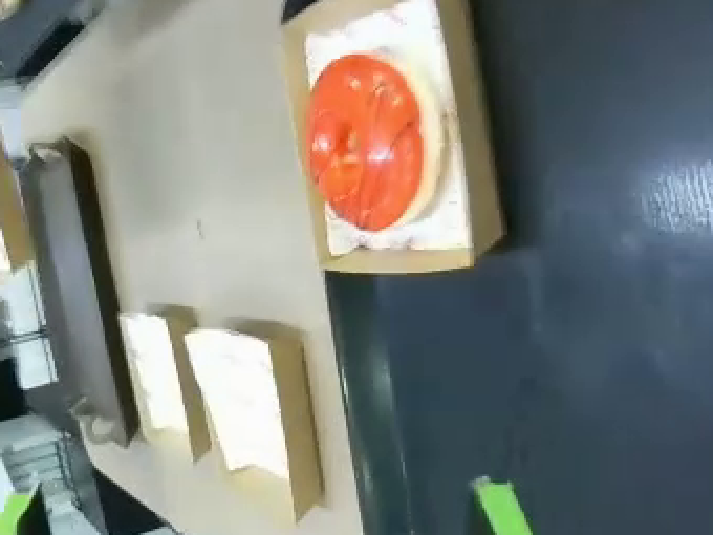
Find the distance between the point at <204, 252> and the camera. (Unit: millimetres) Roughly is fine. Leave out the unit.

652

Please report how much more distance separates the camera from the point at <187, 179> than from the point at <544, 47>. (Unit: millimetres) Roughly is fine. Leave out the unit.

319

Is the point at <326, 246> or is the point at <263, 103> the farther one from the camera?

point at <263, 103>

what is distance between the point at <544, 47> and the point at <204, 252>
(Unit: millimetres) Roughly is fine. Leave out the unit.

398

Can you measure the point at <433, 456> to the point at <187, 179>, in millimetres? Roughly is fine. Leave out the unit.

338

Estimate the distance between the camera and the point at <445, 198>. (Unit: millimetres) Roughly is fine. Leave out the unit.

365

